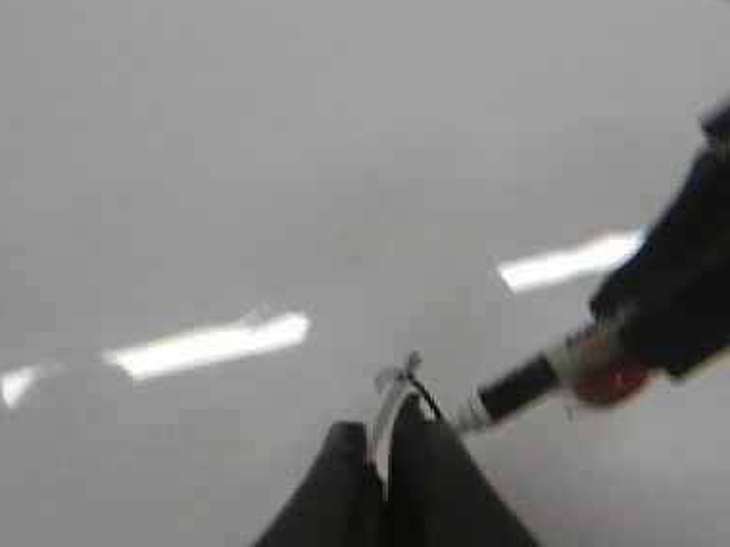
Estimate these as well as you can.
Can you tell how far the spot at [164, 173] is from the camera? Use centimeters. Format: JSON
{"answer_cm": 41.6}

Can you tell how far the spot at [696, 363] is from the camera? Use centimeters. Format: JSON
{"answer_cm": 31.4}

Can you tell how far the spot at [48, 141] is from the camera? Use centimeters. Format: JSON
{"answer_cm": 40.0}

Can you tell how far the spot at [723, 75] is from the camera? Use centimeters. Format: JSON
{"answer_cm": 55.1}

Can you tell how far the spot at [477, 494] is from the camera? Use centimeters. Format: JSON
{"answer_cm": 10.2}

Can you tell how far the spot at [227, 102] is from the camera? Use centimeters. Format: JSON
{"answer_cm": 43.3}

